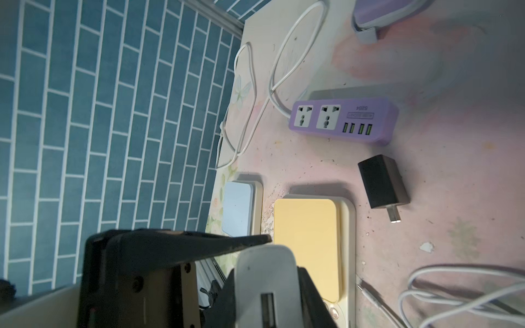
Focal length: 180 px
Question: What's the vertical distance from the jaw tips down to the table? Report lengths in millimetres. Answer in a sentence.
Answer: The tips are 199 mm up.

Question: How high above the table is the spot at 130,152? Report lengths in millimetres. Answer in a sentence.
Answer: It's 246 mm up.

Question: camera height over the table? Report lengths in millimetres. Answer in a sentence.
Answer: The camera is at 264 mm.

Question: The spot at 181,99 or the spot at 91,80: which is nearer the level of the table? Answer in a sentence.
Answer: It's the spot at 181,99.

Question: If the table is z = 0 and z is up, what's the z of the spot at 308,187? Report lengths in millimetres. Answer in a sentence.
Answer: Its height is 0 mm.

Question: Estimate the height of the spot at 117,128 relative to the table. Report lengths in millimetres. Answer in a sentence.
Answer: Its height is 283 mm.

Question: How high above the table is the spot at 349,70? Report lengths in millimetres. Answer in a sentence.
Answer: Its height is 0 mm.

